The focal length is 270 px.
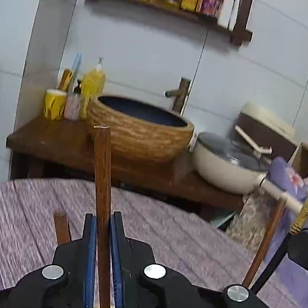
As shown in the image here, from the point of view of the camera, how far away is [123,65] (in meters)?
1.098

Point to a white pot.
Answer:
[228,164]

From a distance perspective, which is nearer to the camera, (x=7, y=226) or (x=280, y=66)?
(x=7, y=226)

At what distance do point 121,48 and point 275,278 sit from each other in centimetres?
100.3

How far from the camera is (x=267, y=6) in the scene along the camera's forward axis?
3.420ft

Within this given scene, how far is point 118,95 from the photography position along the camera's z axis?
104.9cm

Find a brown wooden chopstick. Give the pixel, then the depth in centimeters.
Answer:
(103, 173), 11.5 centimeters

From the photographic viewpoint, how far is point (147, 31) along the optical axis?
1.057 meters

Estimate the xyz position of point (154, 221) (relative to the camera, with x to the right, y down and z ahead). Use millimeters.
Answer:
(5, 147, 575)

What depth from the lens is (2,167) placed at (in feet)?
2.671

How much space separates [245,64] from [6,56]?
0.986 metres

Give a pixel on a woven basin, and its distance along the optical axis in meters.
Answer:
(141, 132), 0.768 meters

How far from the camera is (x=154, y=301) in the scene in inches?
2.69

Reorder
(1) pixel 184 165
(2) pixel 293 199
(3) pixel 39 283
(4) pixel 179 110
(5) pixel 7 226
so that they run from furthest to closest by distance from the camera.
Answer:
1. (4) pixel 179 110
2. (1) pixel 184 165
3. (2) pixel 293 199
4. (5) pixel 7 226
5. (3) pixel 39 283

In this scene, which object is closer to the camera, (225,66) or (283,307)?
(283,307)

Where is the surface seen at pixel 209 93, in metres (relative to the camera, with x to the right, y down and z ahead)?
(0.255, -0.270, 1.167)

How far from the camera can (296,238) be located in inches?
5.39

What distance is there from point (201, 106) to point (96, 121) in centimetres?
55.4

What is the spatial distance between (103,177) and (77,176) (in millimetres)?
716

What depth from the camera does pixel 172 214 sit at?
0.625 m
